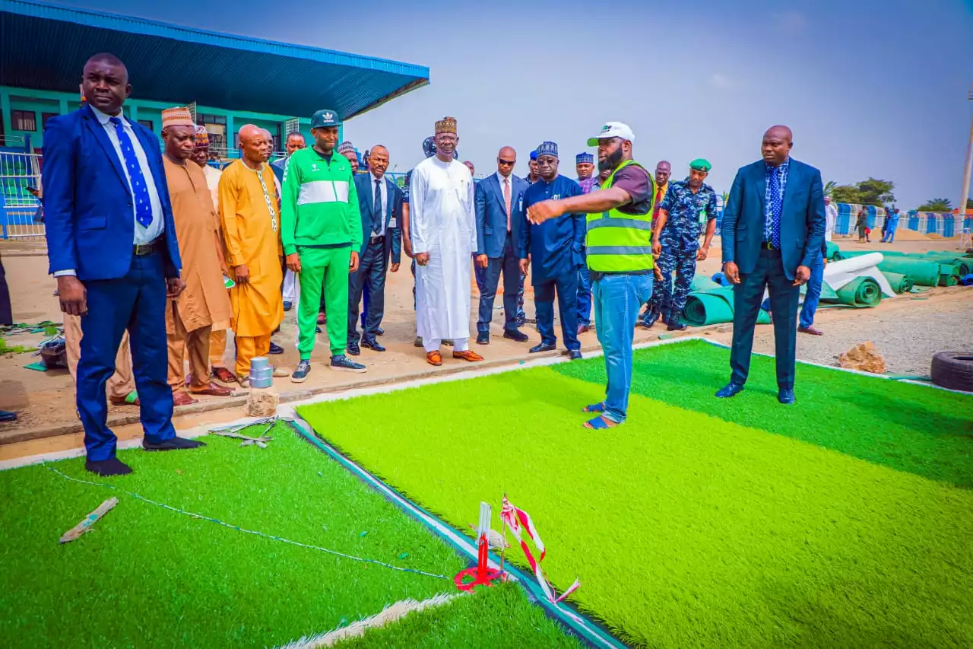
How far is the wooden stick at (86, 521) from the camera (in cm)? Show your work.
Edge pixels: (61, 543), (117, 498)
Physical size ≈ 32.1 cm
Apparent size = √((117 − 61)² + (543 − 498)²) = 72 px
Focal length ≈ 610 px
Distance from the camera = focal length × physical size ÷ apparent size = 610 × 32.1 ÷ 72 = 272.0 cm
